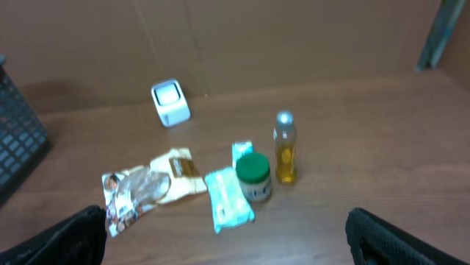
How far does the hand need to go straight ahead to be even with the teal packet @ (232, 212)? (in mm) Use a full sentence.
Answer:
Along where the gripper points, the separation between its tips and the teal packet @ (232, 212) is 287 millimeters.
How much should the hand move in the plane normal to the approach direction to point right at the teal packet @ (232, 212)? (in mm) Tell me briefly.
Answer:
Go 3 millimeters left and 266 millimeters down.
